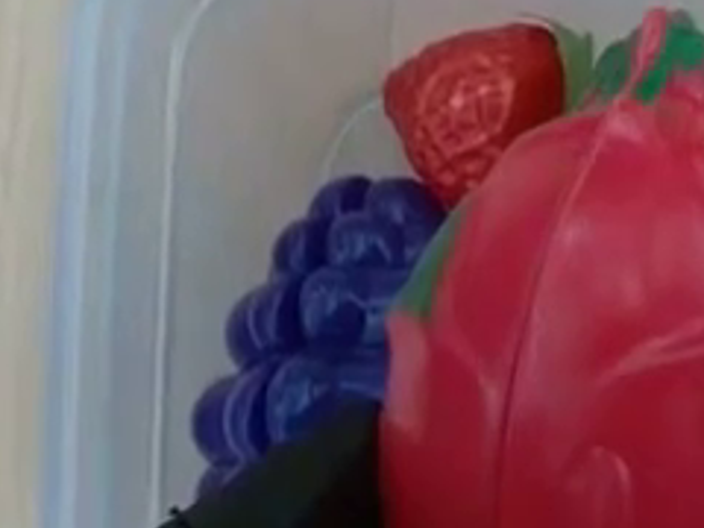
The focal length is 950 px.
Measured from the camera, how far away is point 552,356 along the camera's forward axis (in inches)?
3.02

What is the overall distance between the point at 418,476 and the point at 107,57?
0.392 feet

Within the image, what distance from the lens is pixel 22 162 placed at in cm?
18.1

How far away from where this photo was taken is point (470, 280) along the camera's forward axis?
0.272 ft

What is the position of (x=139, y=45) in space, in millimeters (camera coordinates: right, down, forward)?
(-37, -39, 177)

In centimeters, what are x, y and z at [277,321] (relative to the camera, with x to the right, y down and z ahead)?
(-1.0, 0.8, 13.4)

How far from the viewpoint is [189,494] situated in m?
0.18

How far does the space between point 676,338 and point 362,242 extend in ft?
0.21

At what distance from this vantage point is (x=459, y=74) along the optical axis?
0.14 metres

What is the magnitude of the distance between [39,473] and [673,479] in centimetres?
13.6

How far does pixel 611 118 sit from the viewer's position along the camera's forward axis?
0.08 metres

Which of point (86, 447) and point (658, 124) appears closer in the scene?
point (658, 124)

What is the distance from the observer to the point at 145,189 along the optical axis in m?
0.18

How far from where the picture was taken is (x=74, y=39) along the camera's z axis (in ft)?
0.59

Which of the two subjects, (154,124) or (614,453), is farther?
(154,124)

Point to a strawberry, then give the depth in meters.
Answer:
[464,101], 0.135 meters

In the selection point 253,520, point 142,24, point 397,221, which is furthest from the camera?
point 142,24

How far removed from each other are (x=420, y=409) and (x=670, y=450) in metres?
0.02
